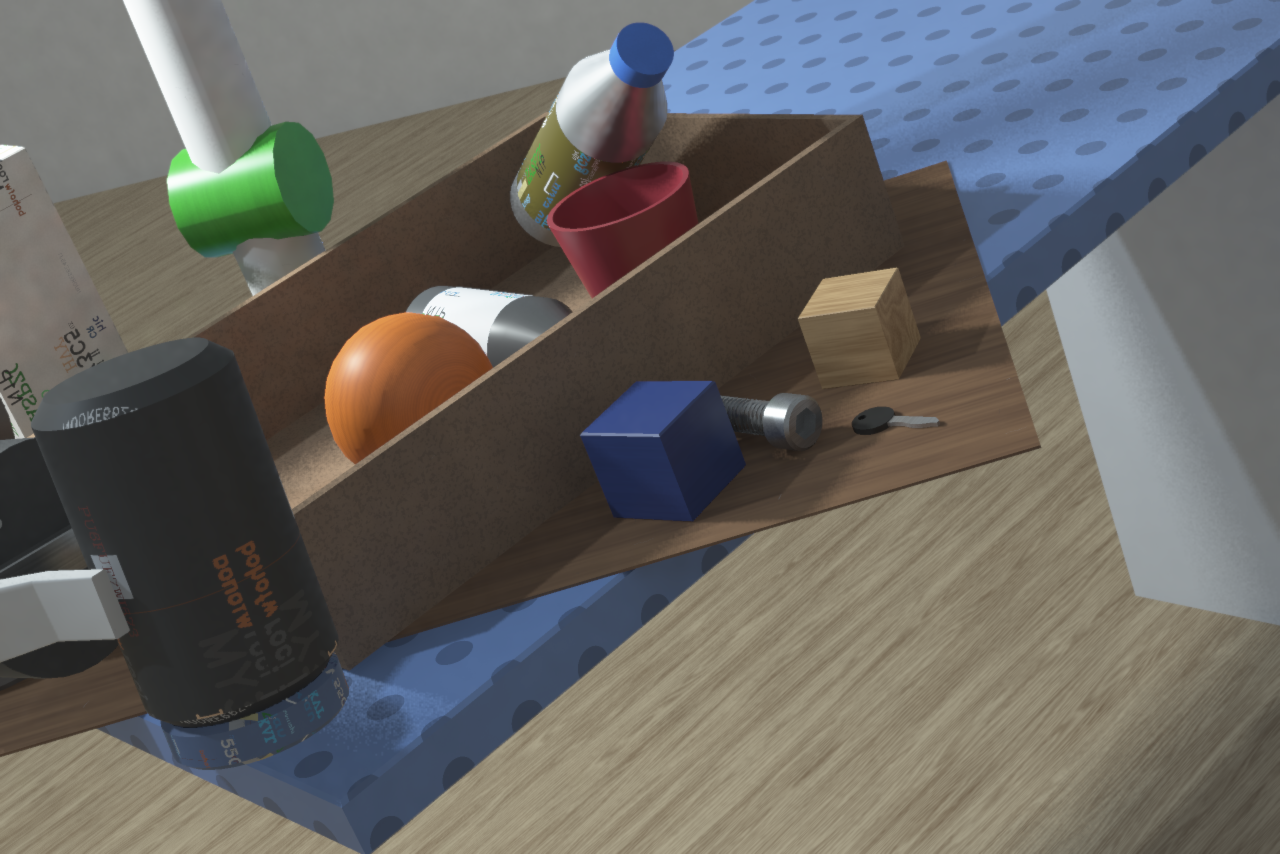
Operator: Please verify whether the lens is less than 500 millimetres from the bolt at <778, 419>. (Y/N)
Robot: N
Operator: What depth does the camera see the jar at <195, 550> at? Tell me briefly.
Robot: Estimated at 637 millimetres.
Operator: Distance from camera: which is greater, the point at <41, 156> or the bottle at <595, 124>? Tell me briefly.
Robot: The farther one is the point at <41, 156>.
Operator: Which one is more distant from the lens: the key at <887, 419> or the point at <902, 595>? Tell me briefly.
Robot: Probably the point at <902, 595>.
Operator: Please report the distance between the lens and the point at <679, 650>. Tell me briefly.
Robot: Approximately 2236 millimetres.
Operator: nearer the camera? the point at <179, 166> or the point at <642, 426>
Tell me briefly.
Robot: It's the point at <642, 426>.
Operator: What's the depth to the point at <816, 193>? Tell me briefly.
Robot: That's 1058 millimetres.
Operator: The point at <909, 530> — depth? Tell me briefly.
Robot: The depth is 2288 millimetres.
